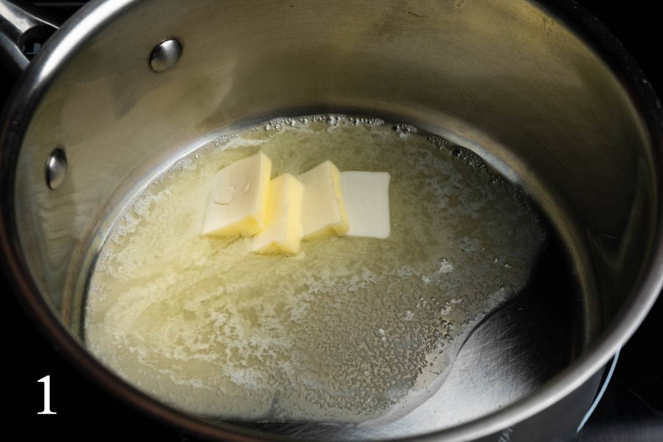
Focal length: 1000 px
Prompt: Find the real distance, not the image one, between the butter slice at (x=239, y=198) and the metal rivet at (x=56, y=168).
Response: 6.1 cm

Prompt: Tell me the distance from the camera to the butter slice at (x=239, y=198).
Response: 33.9 cm

Prompt: Tell me the distance from the camera to the metal rivet at (x=56, y=168).
Response: 31.5 cm

Prompt: Estimate the distance that separates the spot at pixel (x=252, y=15) and the spot at pixel (x=80, y=232).
Response: 9.4 cm

Prompt: How far back from the lens is the spot at pixel (x=209, y=111)?
Response: 36.7 cm

Prompt: I want to know how far the spot at pixel (x=236, y=109) is from the camera.
Response: 37.2 cm

Prompt: Could you tell me how far apart the spot at pixel (x=209, y=111) and the spot at pixel (x=236, y=109) really are?
Response: 1.0 cm

